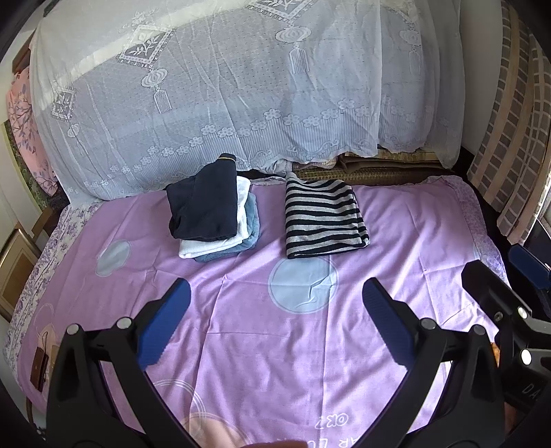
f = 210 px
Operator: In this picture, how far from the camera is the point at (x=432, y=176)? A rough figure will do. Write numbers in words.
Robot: sixty-six centimetres
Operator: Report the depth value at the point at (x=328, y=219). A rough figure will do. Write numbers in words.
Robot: fifty-four centimetres
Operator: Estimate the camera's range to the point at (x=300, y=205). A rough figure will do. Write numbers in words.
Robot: fifty-five centimetres
